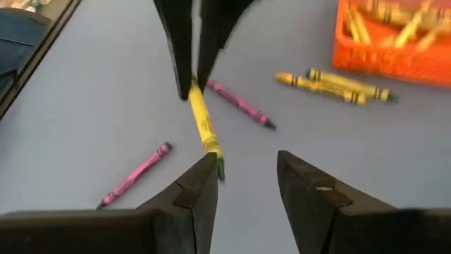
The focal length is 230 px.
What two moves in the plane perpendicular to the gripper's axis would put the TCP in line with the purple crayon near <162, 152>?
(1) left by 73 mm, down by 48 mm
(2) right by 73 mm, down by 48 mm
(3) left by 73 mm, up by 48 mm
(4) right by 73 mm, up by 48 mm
(1)
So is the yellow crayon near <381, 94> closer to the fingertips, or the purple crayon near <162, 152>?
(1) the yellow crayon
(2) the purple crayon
(2)
